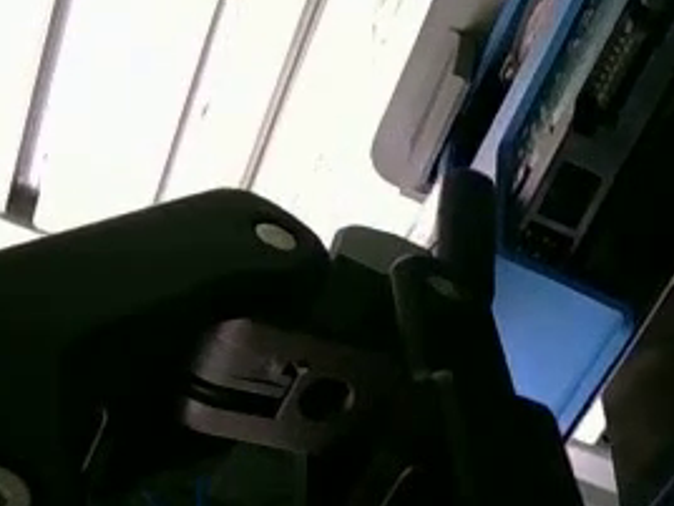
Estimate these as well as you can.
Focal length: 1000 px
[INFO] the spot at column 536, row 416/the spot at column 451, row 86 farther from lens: spot at column 451, row 86
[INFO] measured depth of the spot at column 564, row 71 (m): 0.136
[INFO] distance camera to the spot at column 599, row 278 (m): 0.127
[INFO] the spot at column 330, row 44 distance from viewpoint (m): 0.280
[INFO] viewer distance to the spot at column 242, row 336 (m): 0.103
